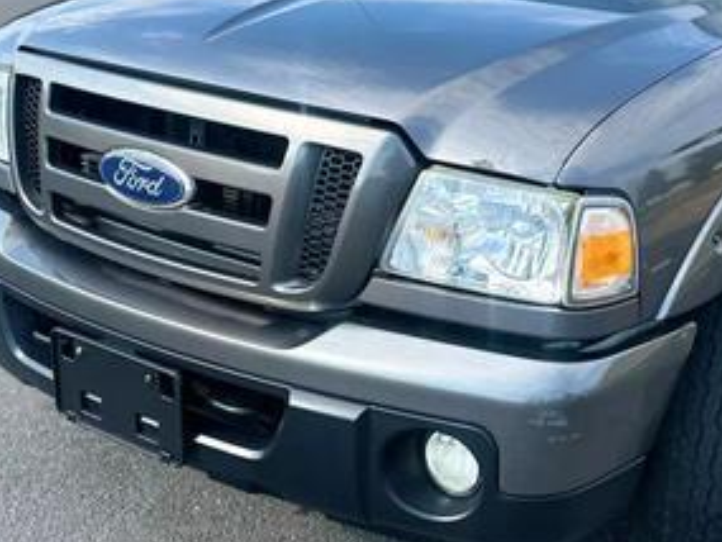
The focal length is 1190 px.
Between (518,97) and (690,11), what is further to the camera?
(690,11)

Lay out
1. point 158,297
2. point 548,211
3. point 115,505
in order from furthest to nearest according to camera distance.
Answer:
1. point 115,505
2. point 158,297
3. point 548,211

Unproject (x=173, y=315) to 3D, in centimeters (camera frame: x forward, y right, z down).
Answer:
(228, -34, 8)

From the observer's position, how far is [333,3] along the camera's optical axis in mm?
2572

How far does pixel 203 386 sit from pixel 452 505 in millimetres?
515

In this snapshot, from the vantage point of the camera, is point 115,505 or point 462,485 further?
point 115,505

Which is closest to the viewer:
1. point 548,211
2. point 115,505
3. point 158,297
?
point 548,211

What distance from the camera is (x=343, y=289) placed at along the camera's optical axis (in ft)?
6.97

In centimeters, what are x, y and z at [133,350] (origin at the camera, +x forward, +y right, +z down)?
(234, -42, 15)

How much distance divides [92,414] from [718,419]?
1223 mm

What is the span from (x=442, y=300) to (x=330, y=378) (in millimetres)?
235

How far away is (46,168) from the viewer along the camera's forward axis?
2.52 meters

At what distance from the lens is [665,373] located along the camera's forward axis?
2.15m

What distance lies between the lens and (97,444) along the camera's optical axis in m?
3.24

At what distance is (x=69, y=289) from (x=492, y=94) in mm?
926

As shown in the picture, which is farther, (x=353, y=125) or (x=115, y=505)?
(x=115, y=505)

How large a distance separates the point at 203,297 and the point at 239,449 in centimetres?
30

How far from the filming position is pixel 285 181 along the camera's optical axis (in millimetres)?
2100

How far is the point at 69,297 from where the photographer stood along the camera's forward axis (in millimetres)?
2426

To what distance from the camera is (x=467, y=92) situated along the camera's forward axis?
2102 mm

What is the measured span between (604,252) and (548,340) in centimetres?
18

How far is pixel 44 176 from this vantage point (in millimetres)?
2533

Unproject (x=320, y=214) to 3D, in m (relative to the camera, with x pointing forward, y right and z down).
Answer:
(2.11, -0.07, -0.10)
